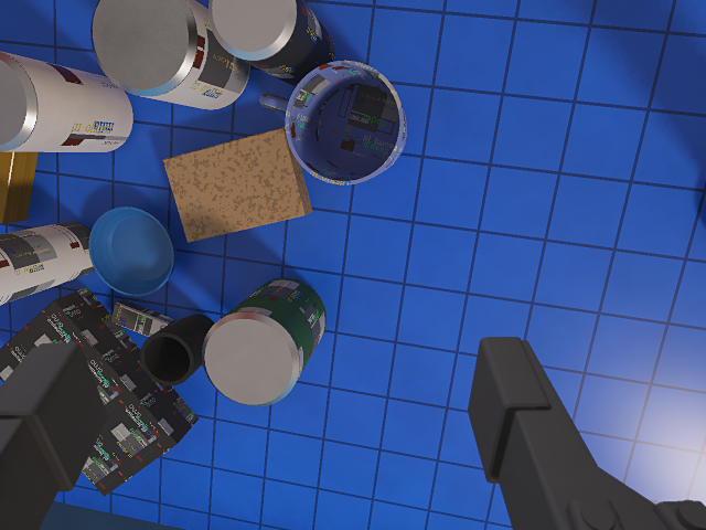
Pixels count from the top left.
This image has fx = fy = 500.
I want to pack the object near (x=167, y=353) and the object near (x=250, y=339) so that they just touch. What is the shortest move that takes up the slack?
roughly 3.1 centimetres
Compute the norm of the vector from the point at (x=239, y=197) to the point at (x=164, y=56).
roughly 12.6 centimetres
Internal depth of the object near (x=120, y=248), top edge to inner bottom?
roughly 1.8 centimetres
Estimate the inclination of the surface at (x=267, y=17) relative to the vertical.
roughly 90°
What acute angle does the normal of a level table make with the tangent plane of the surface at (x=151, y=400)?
roughly 0°
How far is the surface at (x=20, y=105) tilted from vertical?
roughly 90°
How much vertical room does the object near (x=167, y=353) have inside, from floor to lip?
roughly 5.5 centimetres
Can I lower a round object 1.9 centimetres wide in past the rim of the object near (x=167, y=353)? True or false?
true
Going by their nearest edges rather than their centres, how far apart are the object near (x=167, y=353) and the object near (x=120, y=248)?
roughly 3.2 centimetres
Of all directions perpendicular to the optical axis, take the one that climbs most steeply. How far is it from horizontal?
roughly 15°
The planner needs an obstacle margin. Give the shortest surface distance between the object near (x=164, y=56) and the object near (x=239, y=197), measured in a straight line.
roughly 3.1 centimetres
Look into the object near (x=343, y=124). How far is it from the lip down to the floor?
roughly 8.9 centimetres
